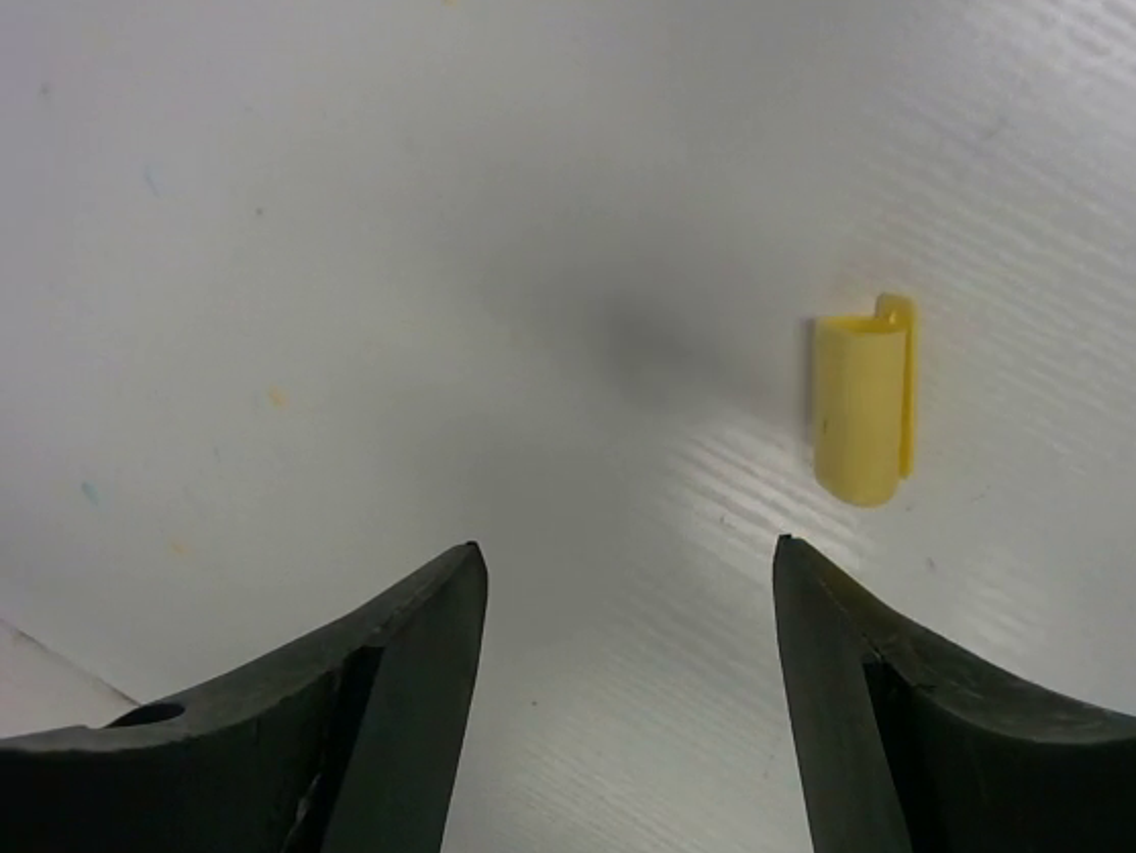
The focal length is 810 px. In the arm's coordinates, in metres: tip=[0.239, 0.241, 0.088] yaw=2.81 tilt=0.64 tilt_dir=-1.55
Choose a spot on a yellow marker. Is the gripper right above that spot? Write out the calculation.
Yellow marker: pixel (863, 356)
Going straight down, the gripper lands at: (697, 465)
Offset right in the image ~ 0.040 m
Offset up in the image ~ 0.031 m
Image right, in the arm's axes = (cos(yaw), sin(yaw)) = (cos(2.81), sin(2.81)) = (-0.946, 0.326)
Image up, in the arm's axes = (-sin(yaw), cos(yaw)) = (-0.326, -0.946)
Move = offset right * image right + offset up * image up = 0.040 * (-0.946, 0.326) + 0.031 * (-0.326, -0.946) = (-0.048, -0.016) m
Goal = tip + move = (0.239, 0.241) + (-0.048, -0.016) = (0.191, 0.225) m
Length of the move = sqrt((-0.048)**2 + (-0.016)**2) = 0.051 m
Lined up (within 0.02 m)? 0.051 >= 0.02, so no
